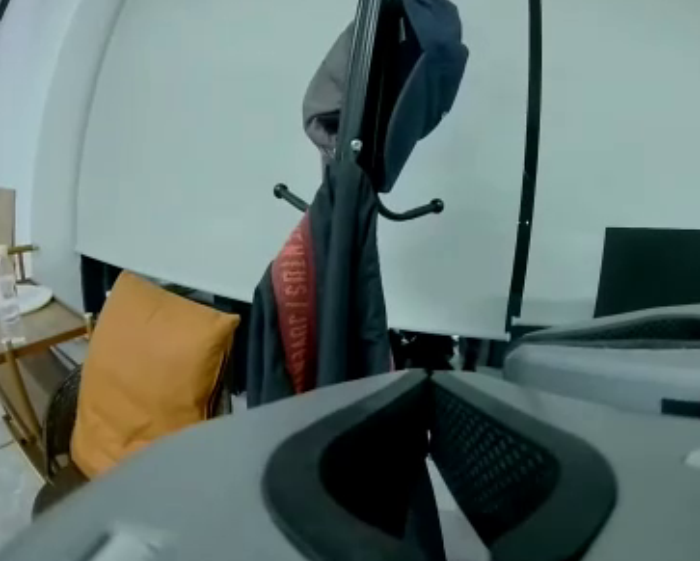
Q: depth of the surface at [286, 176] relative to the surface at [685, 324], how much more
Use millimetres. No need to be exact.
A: Approx. 674 millimeters.
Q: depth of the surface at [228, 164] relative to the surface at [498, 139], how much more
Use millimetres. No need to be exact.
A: Approx. 238 millimeters.
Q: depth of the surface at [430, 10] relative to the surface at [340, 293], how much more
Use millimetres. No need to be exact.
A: Approx. 45 millimeters.
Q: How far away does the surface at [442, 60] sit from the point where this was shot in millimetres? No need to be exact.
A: Approx. 226 millimeters.
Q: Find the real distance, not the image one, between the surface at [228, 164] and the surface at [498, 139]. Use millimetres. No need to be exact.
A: Approx. 740 millimeters.
